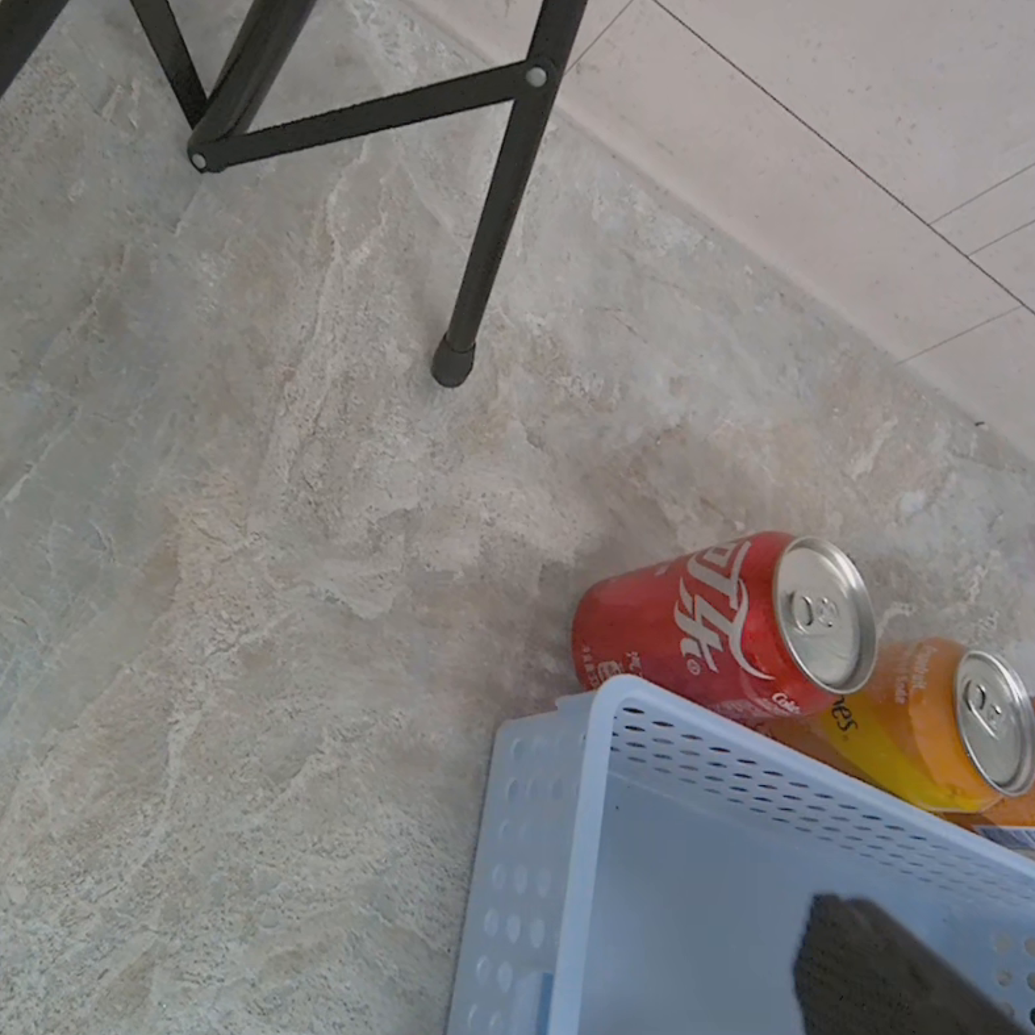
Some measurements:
> For the orange can seen at (x=938, y=726) to end up at the light-blue perforated plastic basket seen at (x=666, y=835), does it shift right or left?
left
> is the orange can seen at (x=938, y=726) left or right of the red can seen at (x=745, y=622) in this picture?
right
> relative to the light-blue perforated plastic basket seen at (x=666, y=835), is the red can seen at (x=745, y=622) down or up in the photo
up
